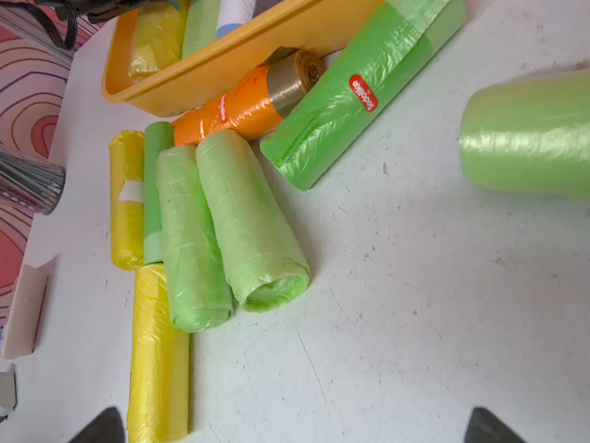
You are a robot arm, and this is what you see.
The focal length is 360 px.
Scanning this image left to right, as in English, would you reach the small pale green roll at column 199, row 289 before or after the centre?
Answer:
Before
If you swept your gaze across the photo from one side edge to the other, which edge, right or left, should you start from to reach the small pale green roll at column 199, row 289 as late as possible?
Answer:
Right
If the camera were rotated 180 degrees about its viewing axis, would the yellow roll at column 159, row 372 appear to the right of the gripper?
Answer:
Yes
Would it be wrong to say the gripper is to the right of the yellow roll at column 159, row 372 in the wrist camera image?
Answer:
No
